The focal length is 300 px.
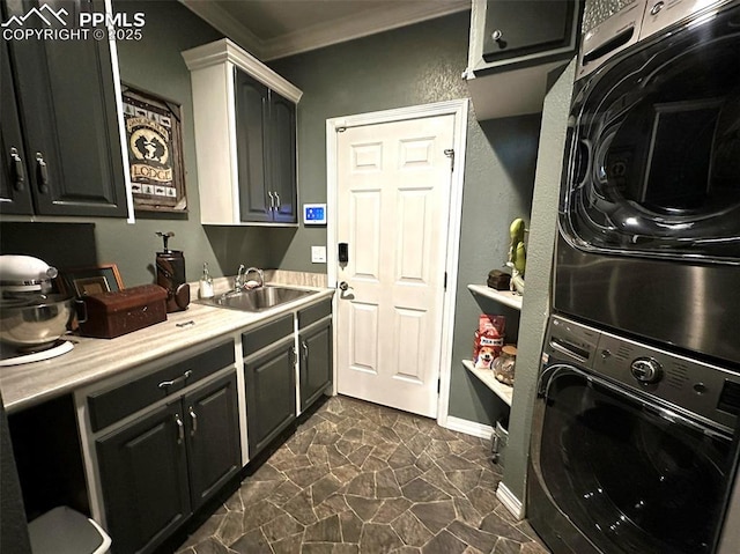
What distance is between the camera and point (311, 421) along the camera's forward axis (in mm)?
2166

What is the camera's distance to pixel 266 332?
5.44 ft

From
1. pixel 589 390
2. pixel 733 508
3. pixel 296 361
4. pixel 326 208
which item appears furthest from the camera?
pixel 326 208

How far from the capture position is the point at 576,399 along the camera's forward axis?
1086 millimetres

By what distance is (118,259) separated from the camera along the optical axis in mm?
1568

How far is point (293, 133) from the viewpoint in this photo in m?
2.26

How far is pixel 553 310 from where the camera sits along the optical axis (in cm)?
118

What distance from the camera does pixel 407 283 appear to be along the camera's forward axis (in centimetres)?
213

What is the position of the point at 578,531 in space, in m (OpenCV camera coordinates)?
(0.74, 0.91, 1.07)

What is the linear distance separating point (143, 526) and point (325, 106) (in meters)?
2.49

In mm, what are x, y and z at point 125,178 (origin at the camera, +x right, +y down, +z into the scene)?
(-1005, -404, 1235)

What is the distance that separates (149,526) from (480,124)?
8.18ft

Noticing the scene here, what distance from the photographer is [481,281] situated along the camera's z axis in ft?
6.37

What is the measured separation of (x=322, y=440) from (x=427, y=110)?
7.35 feet

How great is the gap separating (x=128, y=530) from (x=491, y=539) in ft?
4.78

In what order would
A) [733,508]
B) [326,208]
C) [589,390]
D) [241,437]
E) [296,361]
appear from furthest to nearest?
[326,208] > [296,361] > [241,437] > [589,390] > [733,508]

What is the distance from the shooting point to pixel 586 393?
3.42ft

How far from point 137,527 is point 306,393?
107cm

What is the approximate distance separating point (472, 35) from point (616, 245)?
104cm

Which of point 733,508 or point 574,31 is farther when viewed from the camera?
point 574,31

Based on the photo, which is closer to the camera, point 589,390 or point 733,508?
point 733,508

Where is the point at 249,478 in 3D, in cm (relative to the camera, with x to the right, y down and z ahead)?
(-67, 111, 167)

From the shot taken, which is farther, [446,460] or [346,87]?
[346,87]
